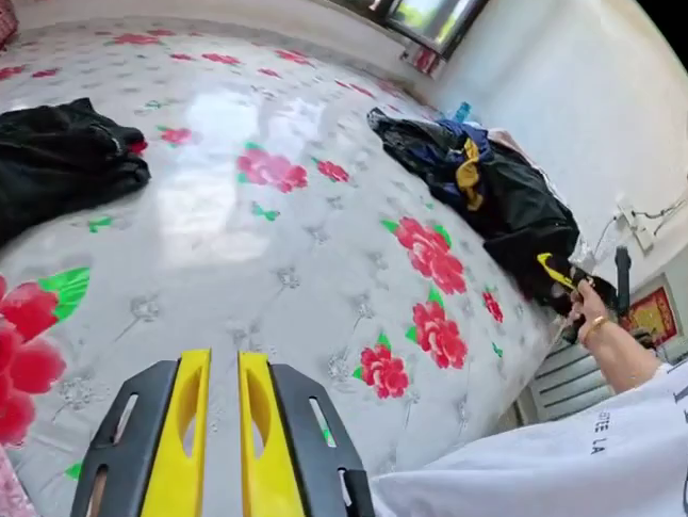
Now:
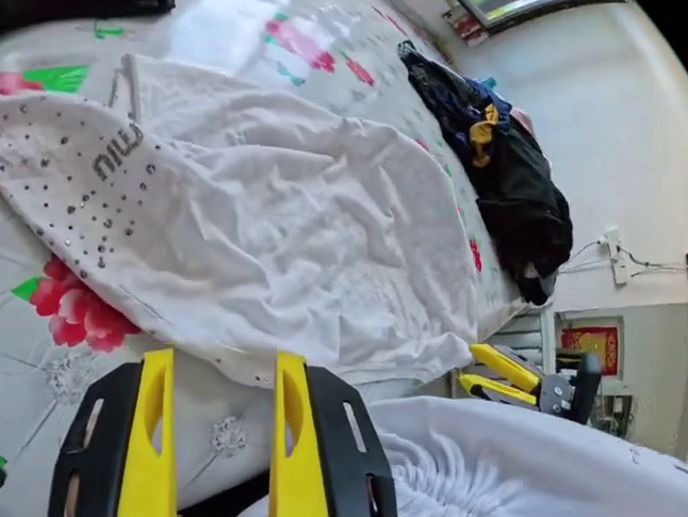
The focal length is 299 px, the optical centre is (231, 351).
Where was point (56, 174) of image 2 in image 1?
[84, 377]
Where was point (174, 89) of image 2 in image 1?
[167, 270]
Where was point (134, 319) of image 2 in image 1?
hidden
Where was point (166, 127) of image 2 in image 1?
[162, 314]
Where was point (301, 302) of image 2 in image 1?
hidden
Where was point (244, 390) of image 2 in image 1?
out of view
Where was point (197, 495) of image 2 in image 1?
out of view
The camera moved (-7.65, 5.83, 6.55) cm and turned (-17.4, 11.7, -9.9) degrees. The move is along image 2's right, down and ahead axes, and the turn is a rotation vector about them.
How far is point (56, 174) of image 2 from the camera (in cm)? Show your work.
Match in image 1: (84, 377)
Lens distortion: too large to triangulate
Estimated depth ≈ 21.3 cm
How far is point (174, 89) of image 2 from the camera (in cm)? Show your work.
Match in image 1: (167, 270)
Lens distortion: too large to triangulate
Estimated depth ≈ 26.9 cm
